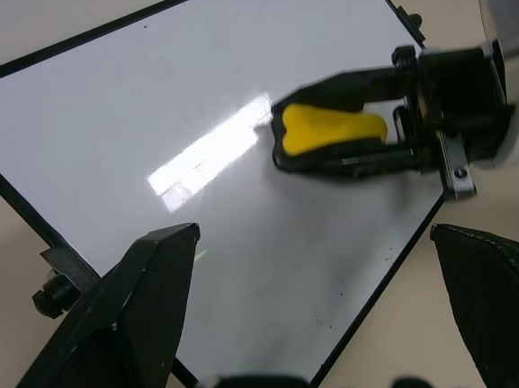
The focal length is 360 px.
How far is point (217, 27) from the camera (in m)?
0.197
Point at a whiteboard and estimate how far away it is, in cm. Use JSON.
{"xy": [137, 134], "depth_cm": 16.1}
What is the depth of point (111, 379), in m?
0.061
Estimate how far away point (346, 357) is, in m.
0.183
